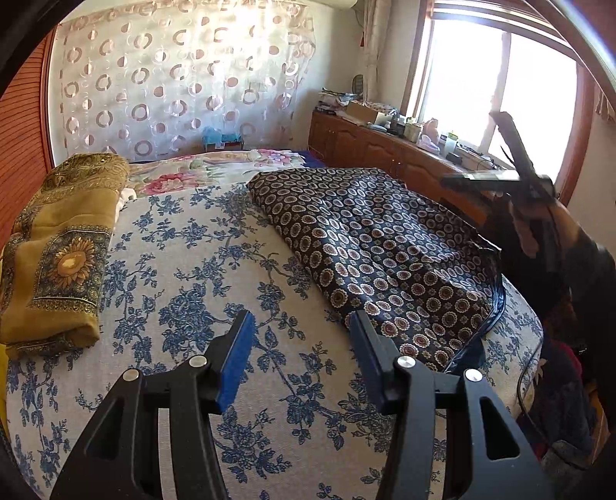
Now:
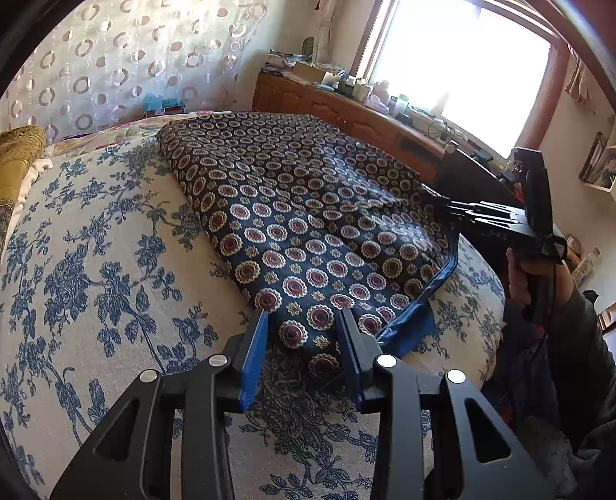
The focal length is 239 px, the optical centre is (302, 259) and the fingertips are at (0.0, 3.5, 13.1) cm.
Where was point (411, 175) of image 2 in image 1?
[463, 230]
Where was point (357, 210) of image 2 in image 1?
[422, 267]
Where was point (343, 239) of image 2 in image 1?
[413, 296]
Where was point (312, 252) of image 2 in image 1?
[394, 304]
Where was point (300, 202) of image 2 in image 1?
[379, 261]
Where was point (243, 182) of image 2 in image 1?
[338, 243]
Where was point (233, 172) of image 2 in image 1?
[329, 230]
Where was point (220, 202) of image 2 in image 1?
[327, 260]
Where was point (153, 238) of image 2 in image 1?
[271, 286]
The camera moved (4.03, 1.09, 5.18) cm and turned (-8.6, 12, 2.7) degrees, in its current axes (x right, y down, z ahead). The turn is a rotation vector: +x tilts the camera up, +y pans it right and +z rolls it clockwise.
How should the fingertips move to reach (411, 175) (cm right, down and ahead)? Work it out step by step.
In image 1: (463, 230)
Lens distortion: too large to triangulate
Depth: about 26.9 cm
Right of the camera: about 14.0 cm
Down from the camera: about -10.6 cm
Offset = (right, down, depth) - fingertips = (14.0, -10.6, 26.9) - (0.0, 3.5, 13.1) = (14.0, -14.1, 13.8) cm
Would closing now pinch that exact spot? no
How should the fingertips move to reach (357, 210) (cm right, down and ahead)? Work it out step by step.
In image 1: (422, 267)
Lens distortion: too large to triangulate
Depth: about 20.4 cm
Right of the camera: about 4.8 cm
Down from the camera: about -4.3 cm
Offset = (right, down, depth) - fingertips = (4.8, -4.3, 20.4) - (0.0, 3.5, 13.1) = (4.8, -7.8, 7.3) cm
Would closing now pinch that exact spot? no
